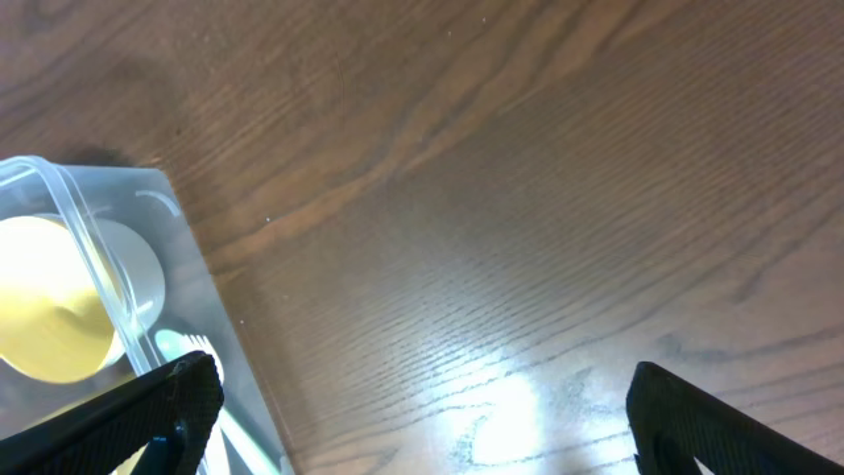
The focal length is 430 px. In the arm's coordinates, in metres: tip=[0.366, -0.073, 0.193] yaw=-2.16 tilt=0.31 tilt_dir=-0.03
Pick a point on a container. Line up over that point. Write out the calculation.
Container: at (115, 206)
Where the gripper would land: (470, 238)
Gap right in the image ≈ -0.249 m
Gap up in the image ≈ 0.019 m
Image right, in the arm's axes = (cos(yaw), sin(yaw)) = (cos(-2.16), sin(-2.16)) = (-0.556, -0.831)
Image up, in the arm's axes = (-sin(yaw), cos(yaw)) = (0.831, -0.556)
Move = gap right × image right + gap up × image up = -0.249 × (-0.556, -0.831) + 0.019 × (0.831, -0.556) = (0.154, 0.196) m
Target = tip + move = (0.366, -0.073) + (0.154, 0.196) = (0.520, 0.123) m
Length of the move = √(0.154² + 0.196²) = 0.249 m
Lined up already (within 0.02 m)? 0.249 ≥ 0.02, so no
